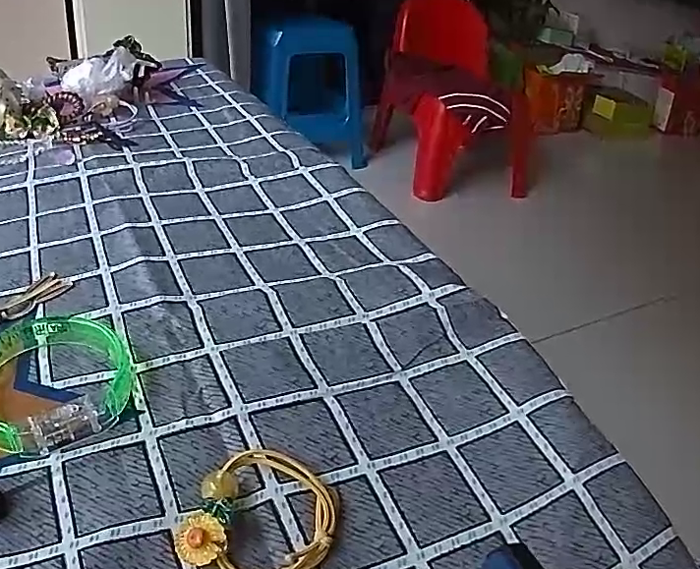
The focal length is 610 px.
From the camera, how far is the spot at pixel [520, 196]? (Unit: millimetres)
1797
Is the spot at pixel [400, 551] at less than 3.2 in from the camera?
no
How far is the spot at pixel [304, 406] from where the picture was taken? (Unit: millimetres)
251
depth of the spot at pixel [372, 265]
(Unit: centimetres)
34.7
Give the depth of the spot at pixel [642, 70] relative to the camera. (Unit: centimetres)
268.6
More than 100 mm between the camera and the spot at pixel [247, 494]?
yes
